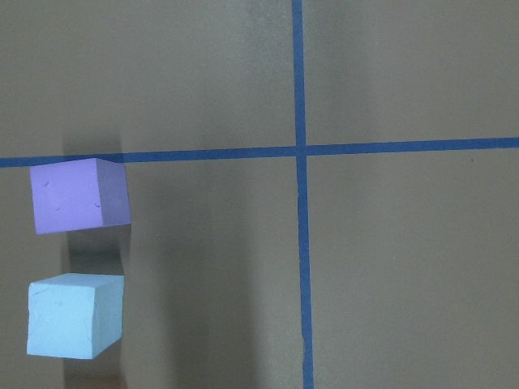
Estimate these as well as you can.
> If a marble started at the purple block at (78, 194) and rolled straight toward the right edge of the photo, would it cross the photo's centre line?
yes
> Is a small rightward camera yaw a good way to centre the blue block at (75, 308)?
no
